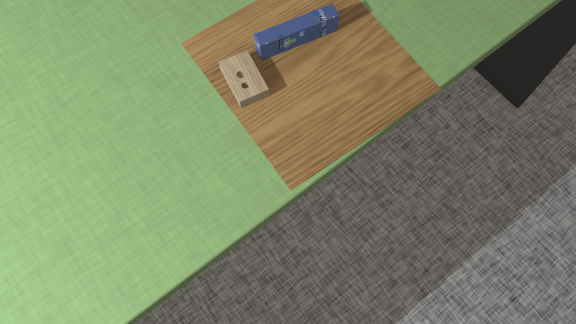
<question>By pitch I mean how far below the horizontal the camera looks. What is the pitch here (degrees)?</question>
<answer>68</answer>
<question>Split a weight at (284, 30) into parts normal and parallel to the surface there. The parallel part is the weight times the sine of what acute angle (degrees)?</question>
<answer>1</answer>
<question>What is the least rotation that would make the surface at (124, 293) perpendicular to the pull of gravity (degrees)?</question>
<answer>0</answer>
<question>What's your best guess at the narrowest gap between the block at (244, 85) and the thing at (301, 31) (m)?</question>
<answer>0.016</answer>
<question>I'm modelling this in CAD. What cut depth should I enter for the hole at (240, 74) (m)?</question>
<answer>0.006</answer>
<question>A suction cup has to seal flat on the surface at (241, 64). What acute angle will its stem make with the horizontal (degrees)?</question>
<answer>90</answer>
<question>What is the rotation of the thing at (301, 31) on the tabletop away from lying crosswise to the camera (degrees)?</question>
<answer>25</answer>
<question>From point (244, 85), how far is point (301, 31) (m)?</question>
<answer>0.120</answer>
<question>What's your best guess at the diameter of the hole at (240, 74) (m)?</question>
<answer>0.012</answer>
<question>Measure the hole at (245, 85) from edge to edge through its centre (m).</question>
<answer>0.011</answer>
